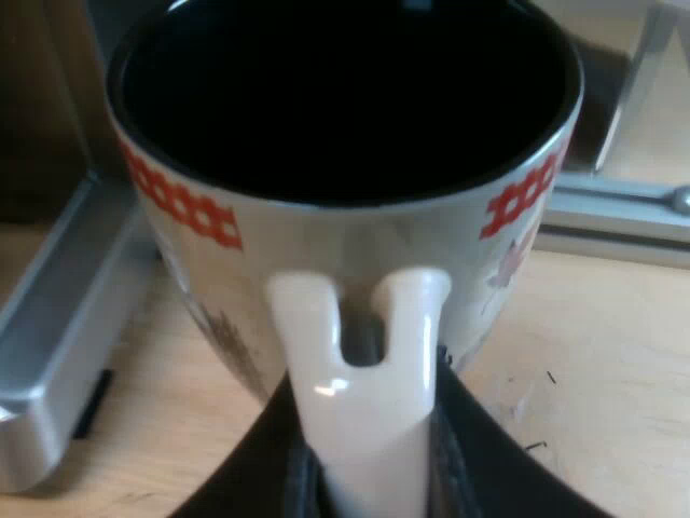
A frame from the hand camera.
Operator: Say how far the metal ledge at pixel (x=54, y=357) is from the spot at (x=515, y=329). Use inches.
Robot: 8.2 in.
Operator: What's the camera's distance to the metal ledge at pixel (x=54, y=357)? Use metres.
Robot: 0.252 m.
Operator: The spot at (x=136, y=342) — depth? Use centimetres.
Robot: 32.0 cm.
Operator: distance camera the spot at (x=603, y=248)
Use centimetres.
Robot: 36.3 cm.
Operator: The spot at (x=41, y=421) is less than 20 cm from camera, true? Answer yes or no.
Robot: No.
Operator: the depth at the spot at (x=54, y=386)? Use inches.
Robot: 9.8 in.
